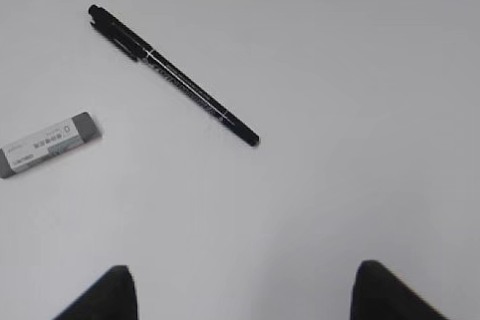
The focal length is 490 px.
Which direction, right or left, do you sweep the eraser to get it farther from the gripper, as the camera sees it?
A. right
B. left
B.
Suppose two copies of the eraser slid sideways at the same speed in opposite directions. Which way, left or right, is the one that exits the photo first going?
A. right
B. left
B.
